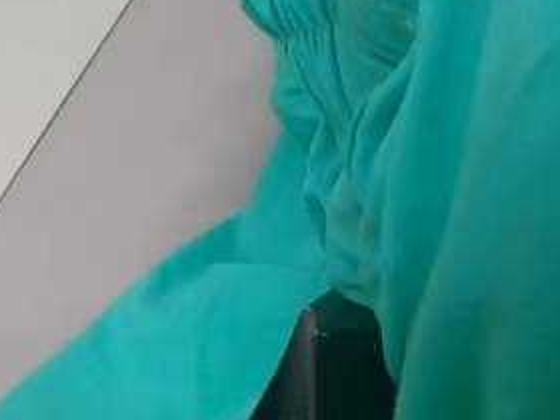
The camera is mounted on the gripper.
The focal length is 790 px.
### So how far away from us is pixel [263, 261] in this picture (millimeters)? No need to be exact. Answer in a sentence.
Pixel [263, 261] has a depth from the camera of 225 mm.

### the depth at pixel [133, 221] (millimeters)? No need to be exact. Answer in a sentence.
The depth at pixel [133, 221] is 274 mm.

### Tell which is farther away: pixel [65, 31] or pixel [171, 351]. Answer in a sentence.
Seen from the camera, of pixel [65, 31] and pixel [171, 351] the further one is pixel [65, 31].

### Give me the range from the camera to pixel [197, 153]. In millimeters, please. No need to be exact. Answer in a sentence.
Pixel [197, 153] has a depth from the camera of 289 mm.

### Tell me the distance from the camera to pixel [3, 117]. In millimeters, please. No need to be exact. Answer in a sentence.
The distance from the camera to pixel [3, 117] comes out to 325 mm.

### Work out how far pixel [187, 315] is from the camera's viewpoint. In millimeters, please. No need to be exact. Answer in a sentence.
The distance from the camera to pixel [187, 315] is 221 mm.

